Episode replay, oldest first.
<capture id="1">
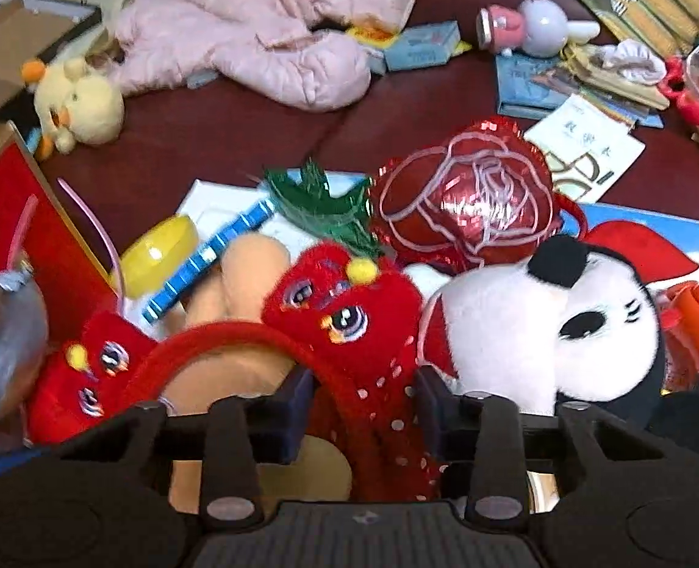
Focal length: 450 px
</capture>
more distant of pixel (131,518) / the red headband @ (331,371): The red headband @ (331,371)
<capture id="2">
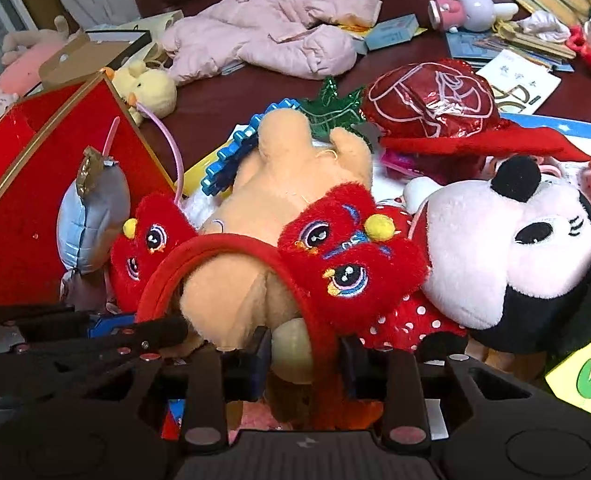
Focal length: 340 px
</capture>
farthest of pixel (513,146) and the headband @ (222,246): Pixel (513,146)
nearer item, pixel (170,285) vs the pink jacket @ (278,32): Pixel (170,285)
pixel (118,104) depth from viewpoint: 31.8 centimeters
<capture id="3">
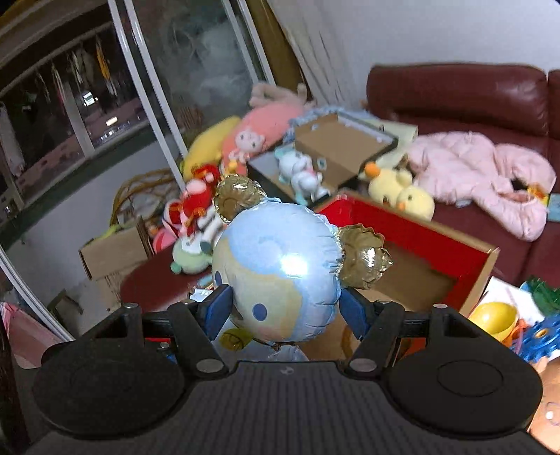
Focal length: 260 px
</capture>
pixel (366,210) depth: 39.7 centimeters
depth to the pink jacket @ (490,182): 63.9 centimeters
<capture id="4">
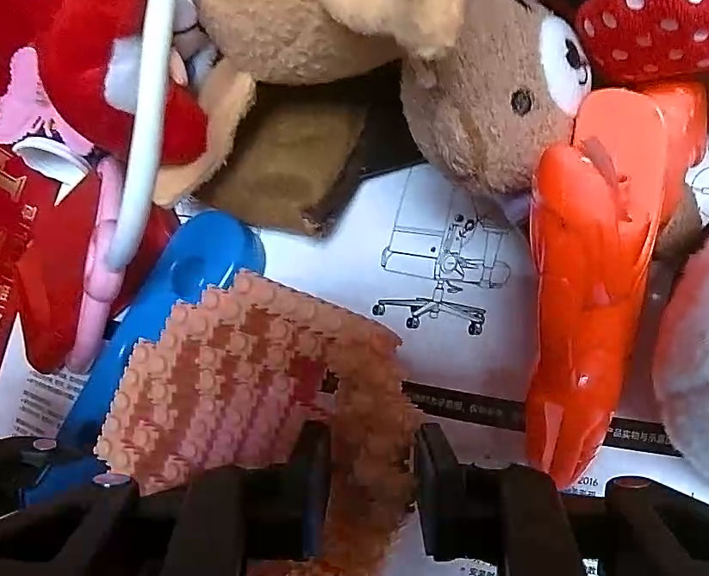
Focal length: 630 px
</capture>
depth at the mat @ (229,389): 14.6 centimeters
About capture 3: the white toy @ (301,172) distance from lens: 86.5 centimeters
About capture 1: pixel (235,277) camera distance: 25.3 centimeters
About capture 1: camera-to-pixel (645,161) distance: 50.0 centimeters
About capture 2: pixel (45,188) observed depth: 26.3 centimeters
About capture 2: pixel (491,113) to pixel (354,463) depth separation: 24.3 centimeters
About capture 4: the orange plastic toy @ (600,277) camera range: 13.9 centimeters
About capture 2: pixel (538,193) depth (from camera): 15.1 centimeters
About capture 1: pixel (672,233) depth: 38.4 centimeters
